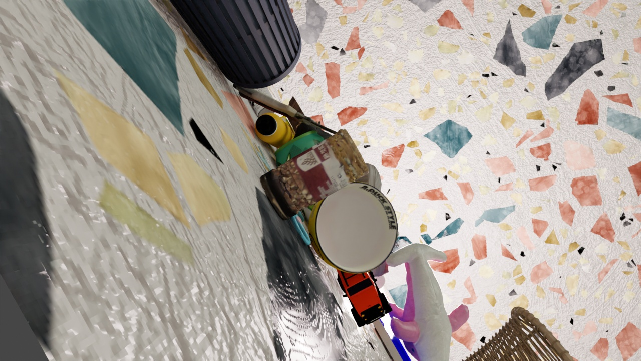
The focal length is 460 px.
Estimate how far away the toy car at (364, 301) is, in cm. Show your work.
Edge pixels: (338, 269), (365, 325)
Actual size across the line of sight ≈ 8.3 cm
Apparent size = √((365 - 338)² + (325 - 269)²) = 62 px
Distance = focal length × actual size / apparent size = 460 × 8.3 / 62 = 61.6 cm
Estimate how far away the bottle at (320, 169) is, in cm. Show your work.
Edge pixels: (269, 201), (358, 149)
Actual size across the line of sight ≈ 11.1 cm
Apparent size = √((358 - 269)² + (201 - 149)²) = 103 px
Distance = focal length × actual size / apparent size = 460 × 11.1 / 103 = 49.6 cm
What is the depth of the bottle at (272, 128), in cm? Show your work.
Edge pixels: (255, 132), (294, 132)
Actual size across the line of sight ≈ 5.9 cm
Apparent size = 294 - 255 = 39 px
Distance = focal length × actual size / apparent size = 460 × 5.9 / 39 = 69.6 cm
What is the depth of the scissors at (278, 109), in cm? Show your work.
Edge pixels: (233, 86), (335, 133)
Actual size across the line of sight ≈ 17.2 cm
Apparent size = √((335 - 233)² + (133 - 86)²) = 112 px
Distance = focal length × actual size / apparent size = 460 × 17.2 / 112 = 70.6 cm
